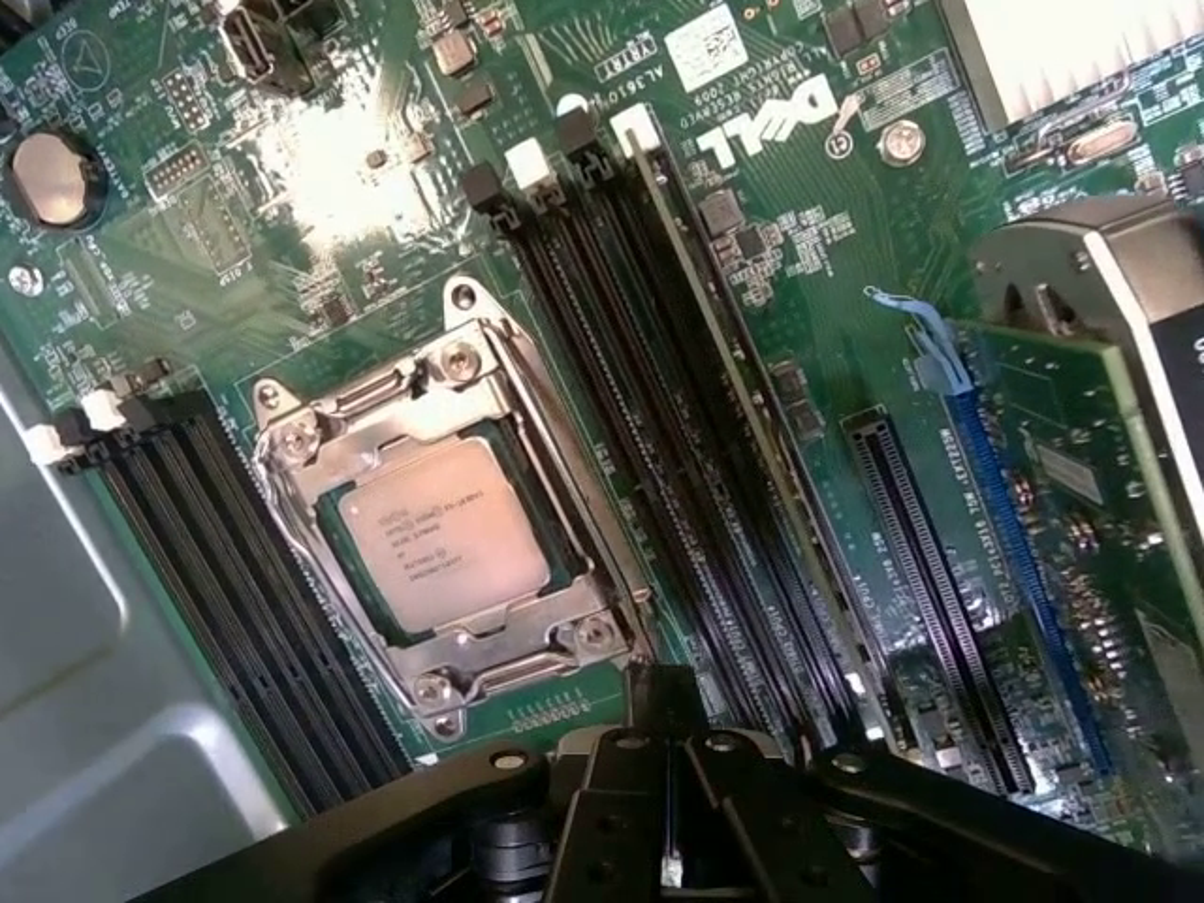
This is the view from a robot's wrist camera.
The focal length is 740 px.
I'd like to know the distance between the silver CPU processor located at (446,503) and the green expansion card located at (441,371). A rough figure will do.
3 centimetres

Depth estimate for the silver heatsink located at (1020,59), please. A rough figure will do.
12 centimetres

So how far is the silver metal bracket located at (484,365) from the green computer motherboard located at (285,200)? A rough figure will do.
6 centimetres

